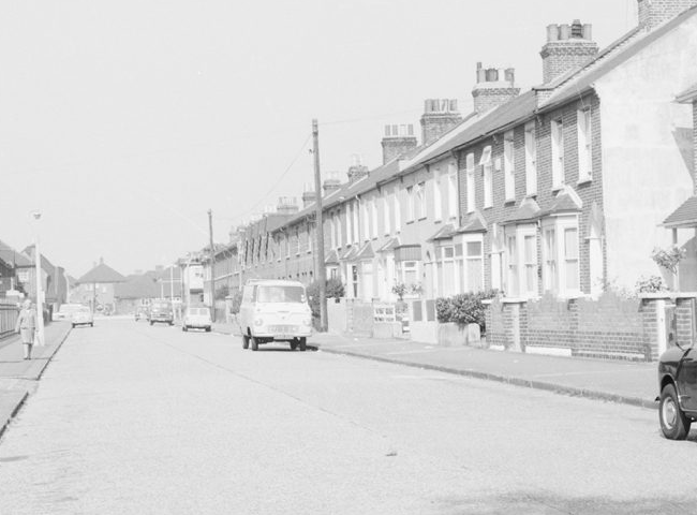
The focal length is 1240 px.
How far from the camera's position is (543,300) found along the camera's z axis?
30.4 metres

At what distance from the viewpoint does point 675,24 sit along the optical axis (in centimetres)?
3361

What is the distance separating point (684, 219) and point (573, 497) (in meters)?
20.9

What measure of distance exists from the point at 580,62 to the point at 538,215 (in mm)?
6072

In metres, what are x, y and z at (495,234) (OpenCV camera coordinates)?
(4.60, -0.72, 39.01)

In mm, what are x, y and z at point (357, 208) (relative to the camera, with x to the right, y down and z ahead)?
(441, -2400, 61004)

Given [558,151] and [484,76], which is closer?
[558,151]

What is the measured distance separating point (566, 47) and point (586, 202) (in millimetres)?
7241

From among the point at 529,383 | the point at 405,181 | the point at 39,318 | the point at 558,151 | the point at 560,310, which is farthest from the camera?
the point at 405,181

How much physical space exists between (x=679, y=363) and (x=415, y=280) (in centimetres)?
3597

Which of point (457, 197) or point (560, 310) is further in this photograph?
point (457, 197)

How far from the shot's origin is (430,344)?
3747 centimetres

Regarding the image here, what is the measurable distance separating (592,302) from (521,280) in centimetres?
904

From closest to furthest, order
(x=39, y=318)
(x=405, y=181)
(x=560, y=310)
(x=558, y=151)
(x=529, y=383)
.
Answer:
(x=529, y=383) → (x=560, y=310) → (x=558, y=151) → (x=39, y=318) → (x=405, y=181)

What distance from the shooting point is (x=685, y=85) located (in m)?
33.1

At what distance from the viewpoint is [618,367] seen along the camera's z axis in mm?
23839

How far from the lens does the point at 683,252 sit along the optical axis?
31.6 m

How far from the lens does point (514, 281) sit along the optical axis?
122 ft

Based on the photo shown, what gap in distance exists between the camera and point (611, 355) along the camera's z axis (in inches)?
1039

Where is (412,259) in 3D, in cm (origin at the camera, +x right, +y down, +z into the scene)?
(249, 6, 4861)

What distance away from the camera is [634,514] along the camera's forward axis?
27.6ft

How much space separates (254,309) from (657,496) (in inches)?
1211

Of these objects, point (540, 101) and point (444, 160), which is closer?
point (540, 101)
